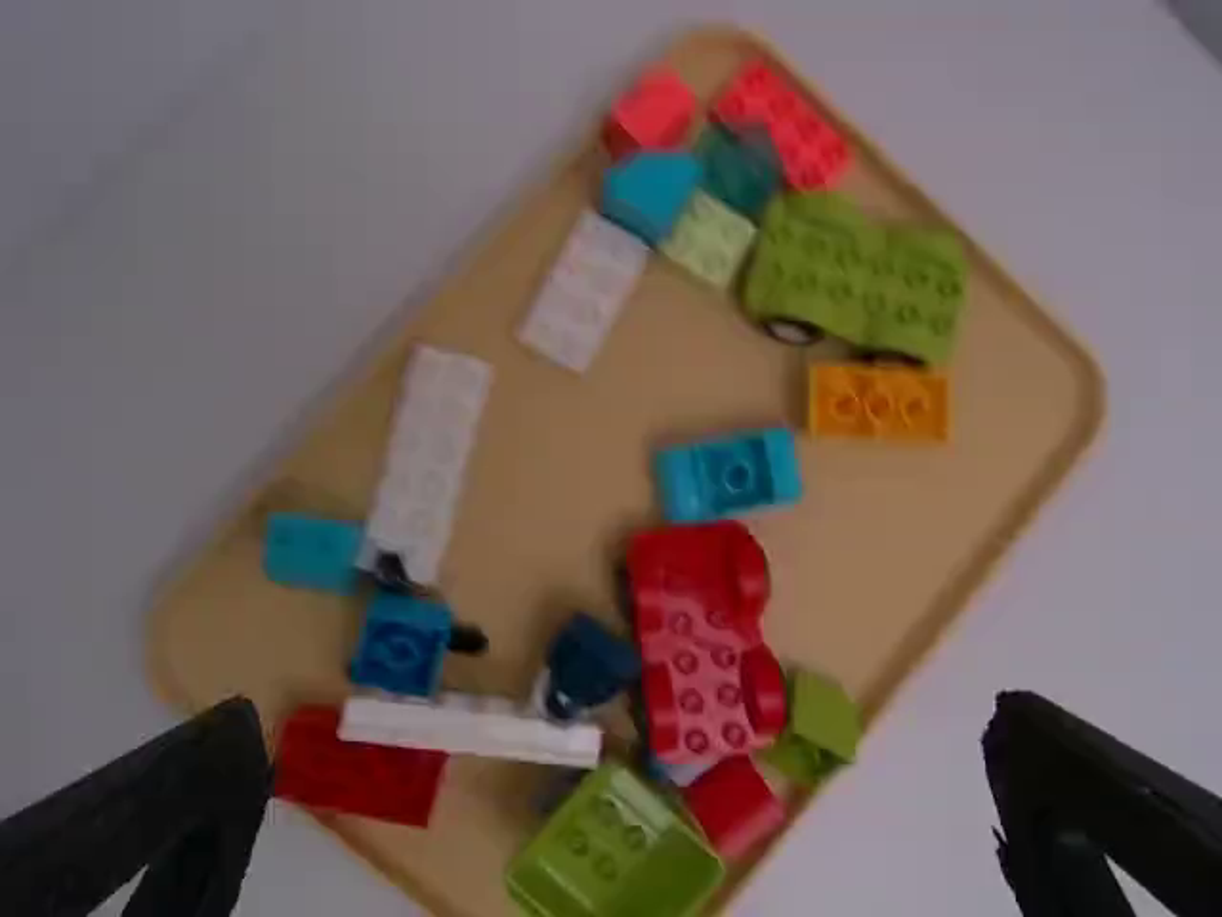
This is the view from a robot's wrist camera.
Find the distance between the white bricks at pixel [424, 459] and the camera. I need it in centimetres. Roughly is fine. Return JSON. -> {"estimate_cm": 31}
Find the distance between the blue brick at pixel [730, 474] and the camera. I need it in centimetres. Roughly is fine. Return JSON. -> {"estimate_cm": 32}
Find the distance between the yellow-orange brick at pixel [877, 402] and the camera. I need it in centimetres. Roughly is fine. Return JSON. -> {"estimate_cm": 32}
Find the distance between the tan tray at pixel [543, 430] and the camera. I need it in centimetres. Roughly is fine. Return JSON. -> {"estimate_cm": 33}
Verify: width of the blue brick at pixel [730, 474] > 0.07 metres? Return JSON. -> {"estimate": false}
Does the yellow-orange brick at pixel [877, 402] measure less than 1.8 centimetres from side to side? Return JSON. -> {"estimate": false}
